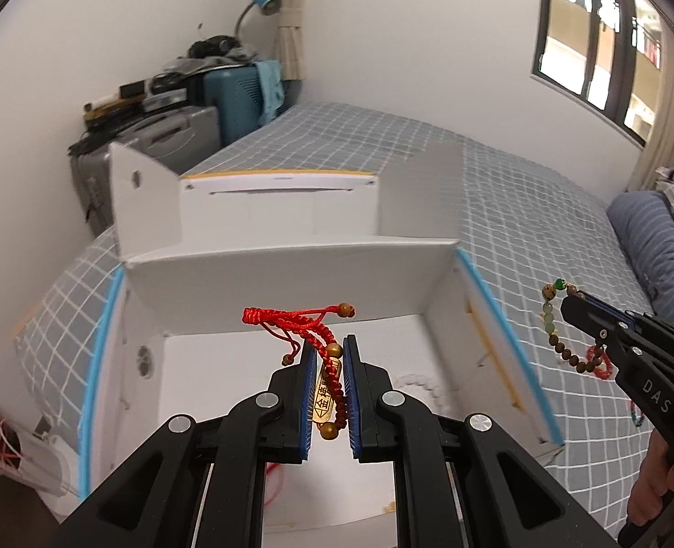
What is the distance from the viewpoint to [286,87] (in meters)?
1.10

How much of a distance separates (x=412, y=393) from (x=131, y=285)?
11.99 inches

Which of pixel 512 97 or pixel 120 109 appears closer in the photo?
pixel 120 109

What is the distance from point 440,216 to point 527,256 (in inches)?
14.79

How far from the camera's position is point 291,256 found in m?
0.24

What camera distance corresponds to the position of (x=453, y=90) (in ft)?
2.96

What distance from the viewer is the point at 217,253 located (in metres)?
0.22

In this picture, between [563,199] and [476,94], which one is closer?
[563,199]

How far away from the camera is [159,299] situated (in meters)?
0.24

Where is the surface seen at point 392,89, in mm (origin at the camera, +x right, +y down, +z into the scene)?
(239, -776, 986)

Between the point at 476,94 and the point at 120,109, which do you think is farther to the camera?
the point at 476,94

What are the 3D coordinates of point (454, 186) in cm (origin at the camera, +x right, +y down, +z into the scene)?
(13.2, -9.8, 28.5)

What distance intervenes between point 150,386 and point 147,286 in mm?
101

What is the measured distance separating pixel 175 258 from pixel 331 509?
26.3 centimetres

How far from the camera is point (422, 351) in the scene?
12.60 inches

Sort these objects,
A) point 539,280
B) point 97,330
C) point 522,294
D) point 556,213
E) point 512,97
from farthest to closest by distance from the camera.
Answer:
point 512,97 → point 556,213 → point 539,280 → point 522,294 → point 97,330

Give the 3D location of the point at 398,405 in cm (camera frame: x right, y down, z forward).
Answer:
(1.7, 3.7, 7.2)

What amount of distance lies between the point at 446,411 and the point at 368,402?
0.25m

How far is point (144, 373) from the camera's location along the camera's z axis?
0.702 feet

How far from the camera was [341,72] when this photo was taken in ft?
3.26

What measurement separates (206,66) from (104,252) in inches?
28.96

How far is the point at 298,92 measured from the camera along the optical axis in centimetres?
110.8

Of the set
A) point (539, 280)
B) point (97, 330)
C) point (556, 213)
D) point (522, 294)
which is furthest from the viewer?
point (556, 213)
